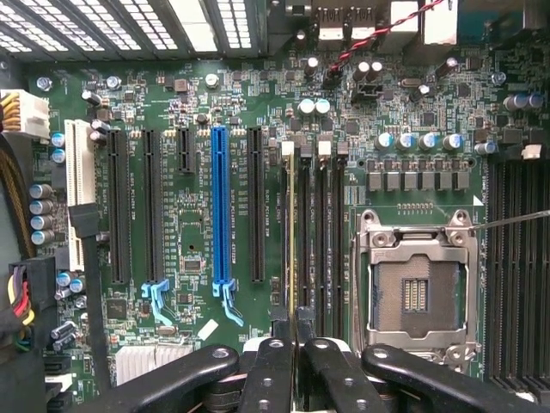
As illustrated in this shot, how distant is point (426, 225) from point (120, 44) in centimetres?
20.3

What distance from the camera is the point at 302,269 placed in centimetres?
20.4

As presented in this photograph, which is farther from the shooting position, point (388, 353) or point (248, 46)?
point (248, 46)

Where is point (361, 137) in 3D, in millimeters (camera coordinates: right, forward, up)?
(52, 203, 44)

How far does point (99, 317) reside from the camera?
7.95 inches

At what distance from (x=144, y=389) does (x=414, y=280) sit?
6.65 inches

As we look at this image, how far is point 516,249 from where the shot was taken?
0.20 m

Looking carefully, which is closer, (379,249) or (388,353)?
(388,353)

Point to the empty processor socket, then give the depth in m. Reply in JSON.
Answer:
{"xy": [416, 289], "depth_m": 0.204}

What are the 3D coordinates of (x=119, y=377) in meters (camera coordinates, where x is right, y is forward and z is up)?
(-0.092, 0.199, -0.099)

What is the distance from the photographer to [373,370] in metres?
0.09

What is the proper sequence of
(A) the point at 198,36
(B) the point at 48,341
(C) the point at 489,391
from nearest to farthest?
(C) the point at 489,391
(A) the point at 198,36
(B) the point at 48,341

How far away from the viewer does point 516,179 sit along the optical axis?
0.20 meters

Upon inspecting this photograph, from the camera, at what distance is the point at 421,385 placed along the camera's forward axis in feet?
0.28

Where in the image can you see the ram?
(292, 241)

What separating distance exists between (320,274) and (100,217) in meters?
0.14

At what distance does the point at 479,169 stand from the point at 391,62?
83mm

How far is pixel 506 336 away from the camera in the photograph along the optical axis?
206 mm

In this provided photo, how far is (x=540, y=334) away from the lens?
0.21 metres
